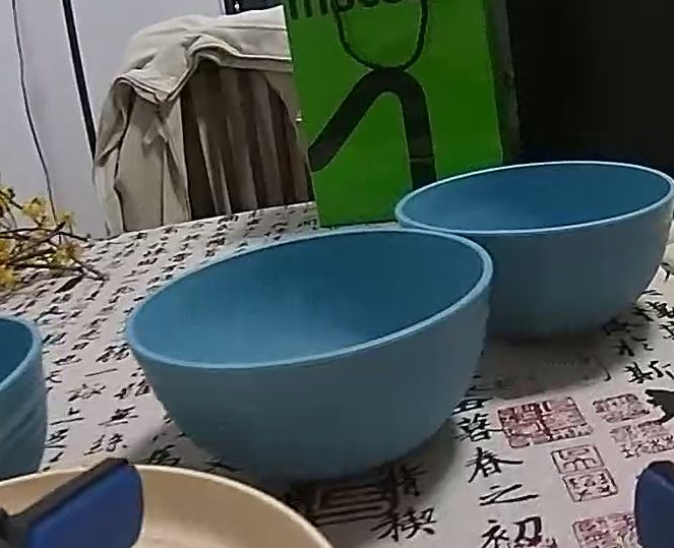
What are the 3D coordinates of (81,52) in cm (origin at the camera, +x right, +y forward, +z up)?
(-68.0, 186.5, 58.4)

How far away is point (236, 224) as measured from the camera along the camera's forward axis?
30.65 inches

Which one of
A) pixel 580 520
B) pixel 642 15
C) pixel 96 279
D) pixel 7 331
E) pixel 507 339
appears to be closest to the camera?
pixel 580 520

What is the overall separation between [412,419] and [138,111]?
1216 mm

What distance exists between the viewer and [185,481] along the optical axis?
237mm

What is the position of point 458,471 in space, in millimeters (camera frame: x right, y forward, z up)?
(48, 292, -79)

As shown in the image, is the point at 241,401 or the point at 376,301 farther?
the point at 376,301

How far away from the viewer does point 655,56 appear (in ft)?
1.897

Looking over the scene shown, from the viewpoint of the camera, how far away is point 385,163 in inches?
26.31

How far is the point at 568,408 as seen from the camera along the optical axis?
322mm

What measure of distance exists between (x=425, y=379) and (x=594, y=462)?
0.080 m

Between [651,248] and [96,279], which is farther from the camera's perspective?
[96,279]

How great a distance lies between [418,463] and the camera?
0.304m

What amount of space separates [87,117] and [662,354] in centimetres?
181.1

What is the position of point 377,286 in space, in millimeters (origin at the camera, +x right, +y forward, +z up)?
(20, 372, -6)

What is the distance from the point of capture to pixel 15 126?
1860mm

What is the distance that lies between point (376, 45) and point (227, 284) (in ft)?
1.119

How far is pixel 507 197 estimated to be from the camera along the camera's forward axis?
1.527 feet

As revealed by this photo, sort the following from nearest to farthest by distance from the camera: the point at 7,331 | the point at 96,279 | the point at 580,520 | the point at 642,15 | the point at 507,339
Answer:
the point at 580,520, the point at 7,331, the point at 507,339, the point at 642,15, the point at 96,279

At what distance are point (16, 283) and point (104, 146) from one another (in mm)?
730

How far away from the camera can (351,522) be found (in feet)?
0.896

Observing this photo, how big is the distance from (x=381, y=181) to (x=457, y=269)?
0.354m

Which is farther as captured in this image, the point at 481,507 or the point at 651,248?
the point at 651,248
